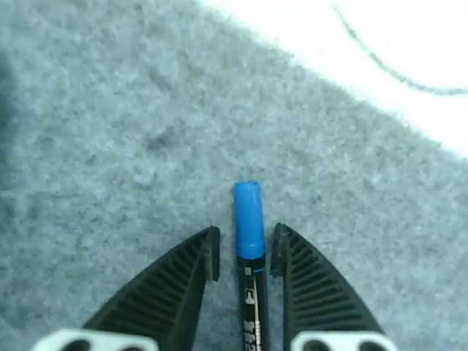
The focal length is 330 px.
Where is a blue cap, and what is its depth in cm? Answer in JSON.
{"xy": [248, 220], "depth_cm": 11.2}
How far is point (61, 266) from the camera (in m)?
0.121
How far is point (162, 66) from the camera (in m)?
0.107
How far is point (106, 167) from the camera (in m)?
0.113
